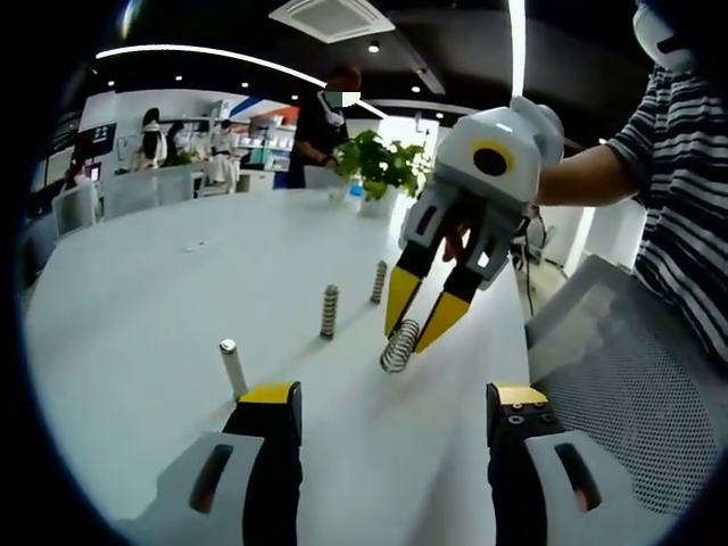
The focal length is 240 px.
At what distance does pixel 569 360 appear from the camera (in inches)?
9.32

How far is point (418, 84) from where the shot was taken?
321.6 centimetres

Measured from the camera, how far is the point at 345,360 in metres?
0.217

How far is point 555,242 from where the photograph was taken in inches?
148.04

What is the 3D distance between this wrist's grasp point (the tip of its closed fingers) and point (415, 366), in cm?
11.8

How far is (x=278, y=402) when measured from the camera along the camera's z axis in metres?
0.084

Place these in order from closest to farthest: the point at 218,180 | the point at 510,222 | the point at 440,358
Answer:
the point at 510,222 < the point at 440,358 < the point at 218,180

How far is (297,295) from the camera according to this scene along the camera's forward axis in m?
0.298

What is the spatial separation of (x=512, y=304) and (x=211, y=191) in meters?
2.898

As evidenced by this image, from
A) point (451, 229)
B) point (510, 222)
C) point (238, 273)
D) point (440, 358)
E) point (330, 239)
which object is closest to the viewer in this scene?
point (510, 222)

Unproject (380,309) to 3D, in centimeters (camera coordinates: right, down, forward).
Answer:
(-0.6, 3.8, 31.1)

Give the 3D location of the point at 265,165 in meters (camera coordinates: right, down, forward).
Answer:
(-2.079, -2.005, 3.475)

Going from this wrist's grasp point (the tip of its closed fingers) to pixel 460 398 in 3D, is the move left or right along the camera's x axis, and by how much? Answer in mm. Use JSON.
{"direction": "right", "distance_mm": 66}

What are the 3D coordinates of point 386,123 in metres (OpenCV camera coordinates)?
(0.028, -3.384, 4.391)

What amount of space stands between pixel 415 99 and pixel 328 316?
480.4cm

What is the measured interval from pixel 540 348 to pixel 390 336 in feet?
0.933

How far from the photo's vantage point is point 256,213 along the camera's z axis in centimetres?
65.1

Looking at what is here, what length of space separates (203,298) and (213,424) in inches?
7.09

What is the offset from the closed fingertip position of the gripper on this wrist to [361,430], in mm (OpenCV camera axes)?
(-21, 52, 36)

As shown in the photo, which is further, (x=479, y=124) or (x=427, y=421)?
(x=427, y=421)

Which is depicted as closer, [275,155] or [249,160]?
[249,160]

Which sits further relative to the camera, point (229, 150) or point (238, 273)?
point (229, 150)

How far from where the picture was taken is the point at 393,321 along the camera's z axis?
0.161 metres

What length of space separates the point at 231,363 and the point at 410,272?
0.136 metres

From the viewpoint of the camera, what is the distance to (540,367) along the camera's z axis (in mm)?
279

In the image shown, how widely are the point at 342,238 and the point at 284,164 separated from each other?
454.3 centimetres

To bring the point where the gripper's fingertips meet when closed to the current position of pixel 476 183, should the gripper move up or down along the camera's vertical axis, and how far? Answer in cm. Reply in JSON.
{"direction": "up", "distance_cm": 12.9}
